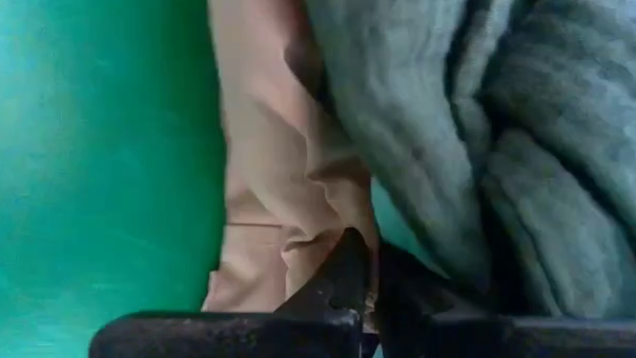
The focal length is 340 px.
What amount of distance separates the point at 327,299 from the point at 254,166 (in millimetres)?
65

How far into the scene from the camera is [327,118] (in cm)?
11.1

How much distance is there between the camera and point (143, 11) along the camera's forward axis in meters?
0.10

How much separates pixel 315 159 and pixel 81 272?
2.92 inches

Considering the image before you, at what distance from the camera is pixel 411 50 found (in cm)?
8.5

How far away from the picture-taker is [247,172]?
11.7 centimetres

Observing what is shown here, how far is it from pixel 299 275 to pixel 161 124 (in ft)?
0.22

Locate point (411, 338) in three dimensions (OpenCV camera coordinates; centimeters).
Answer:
(1.8, 3.0, 6.3)

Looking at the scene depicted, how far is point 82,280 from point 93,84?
2.13 inches

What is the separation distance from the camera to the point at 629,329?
33mm

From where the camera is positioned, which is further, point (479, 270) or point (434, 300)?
point (479, 270)

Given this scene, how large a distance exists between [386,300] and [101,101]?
0.304ft

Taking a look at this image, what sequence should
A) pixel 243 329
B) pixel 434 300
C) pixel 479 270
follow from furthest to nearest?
pixel 479 270, pixel 434 300, pixel 243 329

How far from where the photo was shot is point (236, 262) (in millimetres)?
124

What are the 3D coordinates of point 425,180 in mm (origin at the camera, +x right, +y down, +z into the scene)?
(28, 0, 88)

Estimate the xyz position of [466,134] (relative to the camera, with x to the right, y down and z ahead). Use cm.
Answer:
(4.0, -1.2, 9.1)

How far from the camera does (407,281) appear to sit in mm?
69

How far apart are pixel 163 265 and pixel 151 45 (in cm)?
6.8

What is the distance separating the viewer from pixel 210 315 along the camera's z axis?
0.04 m

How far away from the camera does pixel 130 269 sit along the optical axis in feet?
0.34

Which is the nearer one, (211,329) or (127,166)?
(211,329)

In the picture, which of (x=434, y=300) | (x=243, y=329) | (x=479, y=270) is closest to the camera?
(x=243, y=329)

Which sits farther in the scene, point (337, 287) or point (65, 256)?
point (65, 256)
